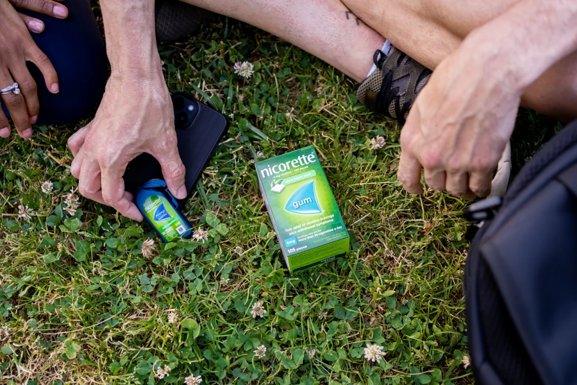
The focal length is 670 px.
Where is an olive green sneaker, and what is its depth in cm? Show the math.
Location: (393, 84)
Edges: (372, 111), (412, 59)
Size in pixels = sqrt((412 - 372)^2 + (111 - 59)^2) = 66 px
True size: about 7.2 cm
Distance = focal length * true size / size in pixels = 670 * 7.2 / 66 = 73.1 cm
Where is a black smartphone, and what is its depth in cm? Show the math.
Location: (190, 144)
Edges: (134, 195), (215, 111)
Size in pixels = sqrt((215 - 134)^2 + (195 - 111)^2) = 117 px
True size: about 13.4 cm
Distance = focal length * true size / size in pixels = 670 * 13.4 / 117 = 76.7 cm
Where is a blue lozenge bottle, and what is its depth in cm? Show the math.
Location: (162, 210)
Edges: (143, 184), (180, 237)
Size in pixels = sqrt((180 - 143)^2 + (237 - 184)^2) = 65 px
True size: about 7.2 cm
Distance = focal length * true size / size in pixels = 670 * 7.2 / 65 = 74.2 cm
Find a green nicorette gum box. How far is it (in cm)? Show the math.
Location: (302, 208)
Edges: (283, 154), (321, 262)
Size in pixels = sqrt((321 - 283)^2 + (262 - 154)^2) = 114 px
True size: about 12.3 cm
Distance = focal length * true size / size in pixels = 670 * 12.3 / 114 = 72.3 cm
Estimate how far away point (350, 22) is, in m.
0.760
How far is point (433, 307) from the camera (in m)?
0.725
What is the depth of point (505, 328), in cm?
53.4
